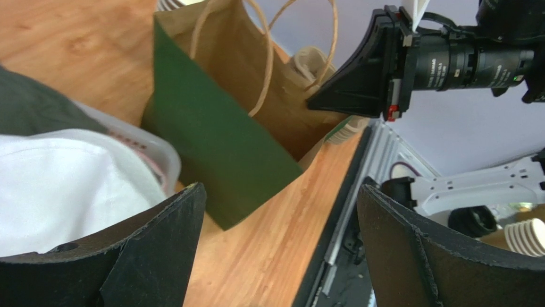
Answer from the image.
the point at (141, 38) observed depth (mm) ... 582
more distant: the point at (26, 47) or the point at (414, 58) ... point at (26, 47)
the point at (356, 123) distance from viewpoint (mm) ... 648
